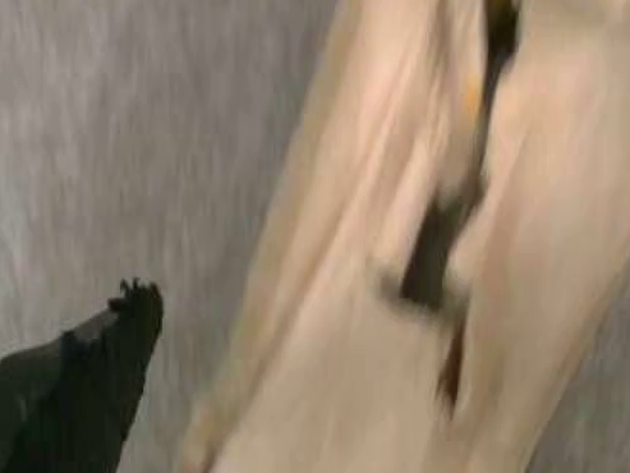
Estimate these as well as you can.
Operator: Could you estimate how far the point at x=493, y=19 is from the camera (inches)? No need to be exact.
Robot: roughly 5 inches
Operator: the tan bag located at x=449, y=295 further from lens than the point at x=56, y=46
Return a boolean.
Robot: false
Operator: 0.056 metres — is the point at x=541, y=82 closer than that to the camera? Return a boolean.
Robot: false
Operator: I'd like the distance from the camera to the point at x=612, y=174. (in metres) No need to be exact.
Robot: roughly 0.13 metres
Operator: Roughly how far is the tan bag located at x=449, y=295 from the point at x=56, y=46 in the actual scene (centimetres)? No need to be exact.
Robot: roughly 14 centimetres
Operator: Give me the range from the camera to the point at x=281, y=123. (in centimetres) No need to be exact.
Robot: roughly 20 centimetres
